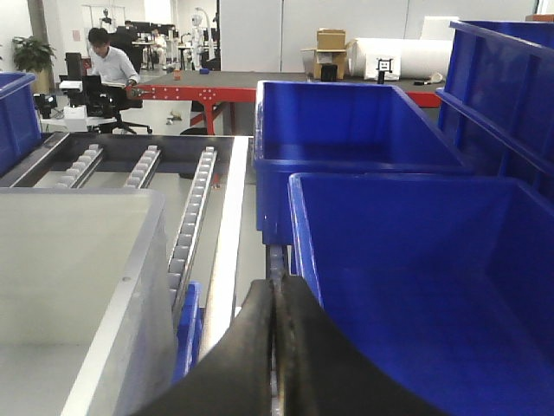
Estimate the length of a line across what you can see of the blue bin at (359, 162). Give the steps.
True size: about 33.4 cm
Endpoints: (254, 162), (464, 162)
Size in pixels = 464 - 254 = 210 px
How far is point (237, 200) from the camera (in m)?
0.85
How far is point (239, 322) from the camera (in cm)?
9.6
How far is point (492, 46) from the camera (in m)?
0.82
